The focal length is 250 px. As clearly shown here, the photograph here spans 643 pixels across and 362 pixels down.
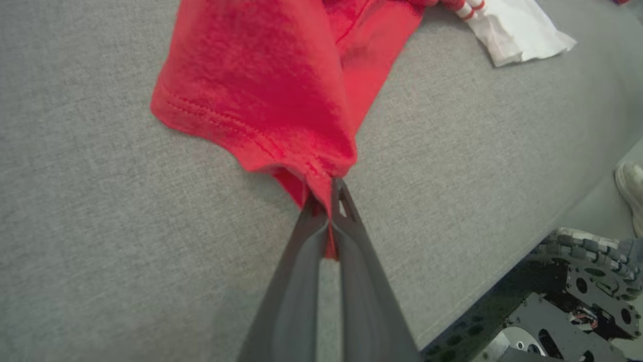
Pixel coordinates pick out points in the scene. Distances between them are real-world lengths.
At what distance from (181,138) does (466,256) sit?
173mm

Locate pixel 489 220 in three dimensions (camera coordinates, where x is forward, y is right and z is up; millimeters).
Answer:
(158, 110, -31)

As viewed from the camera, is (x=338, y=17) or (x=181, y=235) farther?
(x=338, y=17)

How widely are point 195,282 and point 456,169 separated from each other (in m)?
0.159

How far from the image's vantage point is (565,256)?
0.395m

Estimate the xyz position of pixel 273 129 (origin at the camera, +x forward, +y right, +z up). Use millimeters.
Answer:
(123, -24, 22)

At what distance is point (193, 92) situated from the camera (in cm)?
11.5

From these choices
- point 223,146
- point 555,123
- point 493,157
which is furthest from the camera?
point 555,123

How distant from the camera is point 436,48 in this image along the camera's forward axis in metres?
0.181

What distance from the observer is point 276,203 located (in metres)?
0.122

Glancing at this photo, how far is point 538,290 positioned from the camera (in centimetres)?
38.3

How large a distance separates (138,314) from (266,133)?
0.310 ft

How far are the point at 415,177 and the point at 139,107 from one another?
0.152 m

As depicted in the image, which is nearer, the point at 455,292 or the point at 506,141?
the point at 455,292

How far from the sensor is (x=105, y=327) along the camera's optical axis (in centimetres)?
9.2

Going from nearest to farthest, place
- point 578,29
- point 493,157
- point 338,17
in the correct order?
1. point 338,17
2. point 493,157
3. point 578,29

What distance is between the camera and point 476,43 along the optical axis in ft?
0.643

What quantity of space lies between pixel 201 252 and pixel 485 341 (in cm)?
42.2

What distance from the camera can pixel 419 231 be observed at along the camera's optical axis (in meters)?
0.141

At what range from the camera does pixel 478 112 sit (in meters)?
0.175

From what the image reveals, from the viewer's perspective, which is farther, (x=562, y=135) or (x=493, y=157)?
(x=562, y=135)

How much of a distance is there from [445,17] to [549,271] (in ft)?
1.482

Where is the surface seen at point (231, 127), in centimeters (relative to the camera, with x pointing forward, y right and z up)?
(12.2, -4.4, 2.3)
